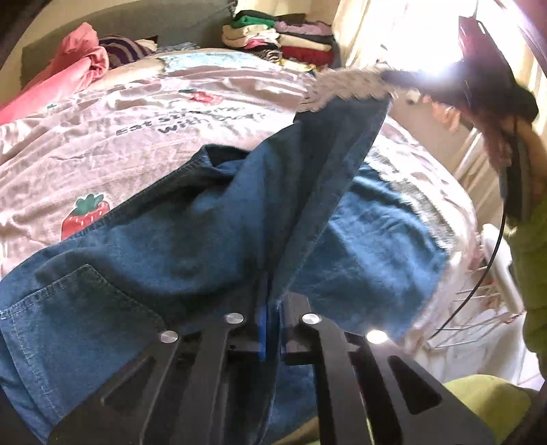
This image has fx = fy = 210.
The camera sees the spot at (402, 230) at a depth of 19cm.
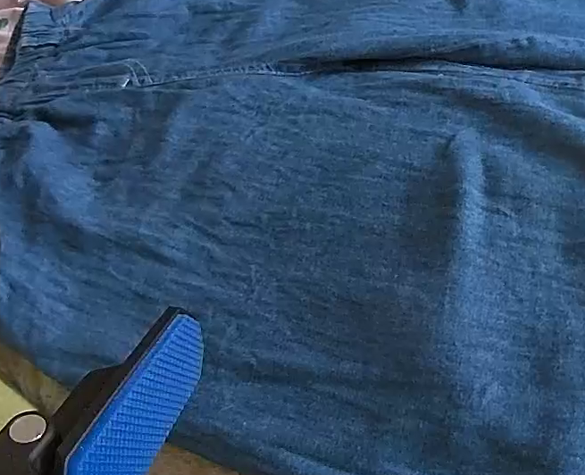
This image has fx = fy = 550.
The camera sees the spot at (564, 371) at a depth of 17cm.
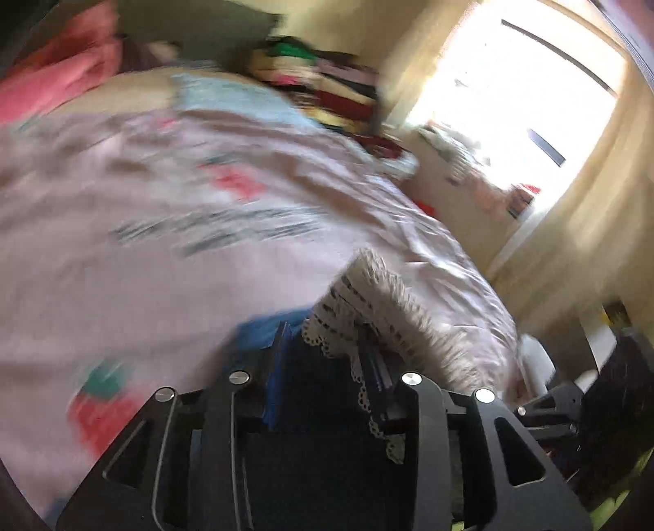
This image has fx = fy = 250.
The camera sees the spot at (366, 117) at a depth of 164cm.
